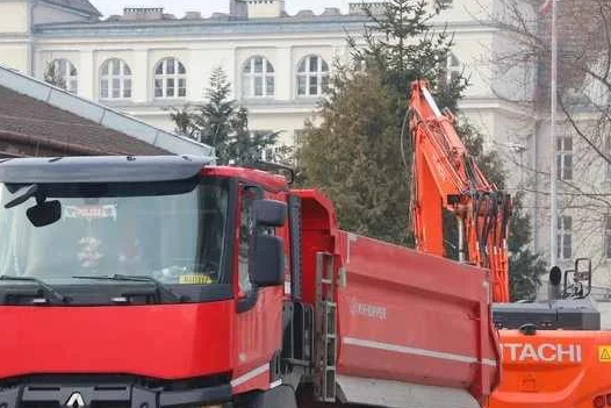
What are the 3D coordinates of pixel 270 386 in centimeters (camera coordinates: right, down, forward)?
(-26, 132, 1439)

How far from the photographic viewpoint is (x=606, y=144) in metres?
40.4

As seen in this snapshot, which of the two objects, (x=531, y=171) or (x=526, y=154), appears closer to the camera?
(x=531, y=171)

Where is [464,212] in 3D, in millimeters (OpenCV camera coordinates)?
(1880, 96, 23488)

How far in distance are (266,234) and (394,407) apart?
283 cm

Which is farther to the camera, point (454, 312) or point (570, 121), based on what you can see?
point (570, 121)

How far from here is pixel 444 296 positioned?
17.8 meters

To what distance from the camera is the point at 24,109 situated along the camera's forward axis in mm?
27573

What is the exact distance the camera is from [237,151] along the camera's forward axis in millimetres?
49401

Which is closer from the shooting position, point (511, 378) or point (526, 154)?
point (511, 378)

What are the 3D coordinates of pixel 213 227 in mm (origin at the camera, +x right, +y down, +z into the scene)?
(-650, 164, 13984)

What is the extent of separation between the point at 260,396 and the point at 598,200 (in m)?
28.6

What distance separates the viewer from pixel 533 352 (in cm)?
2069

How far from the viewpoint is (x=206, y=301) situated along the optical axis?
1368 centimetres

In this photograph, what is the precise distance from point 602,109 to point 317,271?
2457 centimetres

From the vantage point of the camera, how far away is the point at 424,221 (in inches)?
956

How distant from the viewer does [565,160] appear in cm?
6896

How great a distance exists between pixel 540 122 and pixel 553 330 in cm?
2518

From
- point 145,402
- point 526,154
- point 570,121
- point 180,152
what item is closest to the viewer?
point 145,402

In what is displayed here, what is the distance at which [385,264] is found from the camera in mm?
16311

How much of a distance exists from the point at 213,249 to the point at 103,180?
3.08ft

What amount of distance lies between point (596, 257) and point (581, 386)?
48.8m

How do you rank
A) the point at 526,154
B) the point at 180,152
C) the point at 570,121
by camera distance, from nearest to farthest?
the point at 180,152
the point at 570,121
the point at 526,154
